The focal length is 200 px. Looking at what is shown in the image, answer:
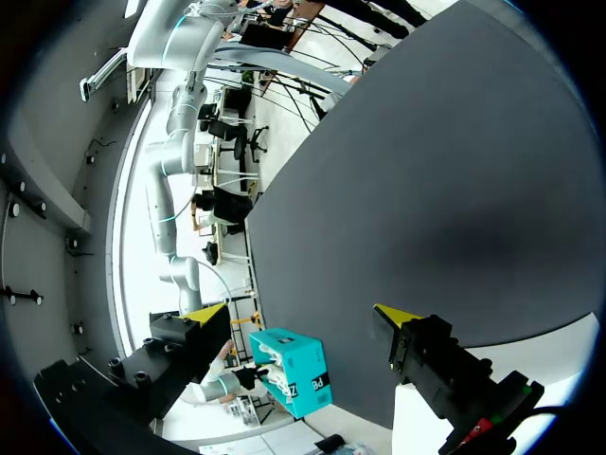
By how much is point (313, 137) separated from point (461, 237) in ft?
1.748

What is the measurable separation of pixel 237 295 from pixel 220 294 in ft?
1.011

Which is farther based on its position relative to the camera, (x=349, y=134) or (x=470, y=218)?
(x=349, y=134)

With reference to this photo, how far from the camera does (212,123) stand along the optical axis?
8.774 ft

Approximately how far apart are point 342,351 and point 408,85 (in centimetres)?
72.7

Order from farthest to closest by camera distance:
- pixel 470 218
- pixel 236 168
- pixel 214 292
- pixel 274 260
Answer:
pixel 236 168 → pixel 214 292 → pixel 274 260 → pixel 470 218

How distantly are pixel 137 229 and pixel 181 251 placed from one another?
96.4cm

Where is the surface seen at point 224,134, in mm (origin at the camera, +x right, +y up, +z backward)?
(-1168, 1509, -2651)

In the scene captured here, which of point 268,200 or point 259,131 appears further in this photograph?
point 259,131

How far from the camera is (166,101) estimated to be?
332.2 cm

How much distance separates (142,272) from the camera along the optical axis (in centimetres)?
252.5

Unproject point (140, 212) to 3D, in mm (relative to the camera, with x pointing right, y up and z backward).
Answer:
(-2879, 353, -2731)

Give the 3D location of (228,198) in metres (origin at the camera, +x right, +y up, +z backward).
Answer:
(-0.951, 0.445, -2.488)

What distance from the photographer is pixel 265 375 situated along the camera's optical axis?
0.778 m

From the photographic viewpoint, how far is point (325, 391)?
0.552m

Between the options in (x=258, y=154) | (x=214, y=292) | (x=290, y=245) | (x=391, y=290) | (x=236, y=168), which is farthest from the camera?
(x=236, y=168)

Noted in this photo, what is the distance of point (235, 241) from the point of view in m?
3.457

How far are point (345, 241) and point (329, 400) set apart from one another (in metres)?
0.603

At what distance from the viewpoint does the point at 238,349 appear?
116.06 inches

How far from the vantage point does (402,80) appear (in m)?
0.311

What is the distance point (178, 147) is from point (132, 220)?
3.368 meters

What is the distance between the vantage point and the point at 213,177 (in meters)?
3.034

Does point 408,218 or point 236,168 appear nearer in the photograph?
point 408,218
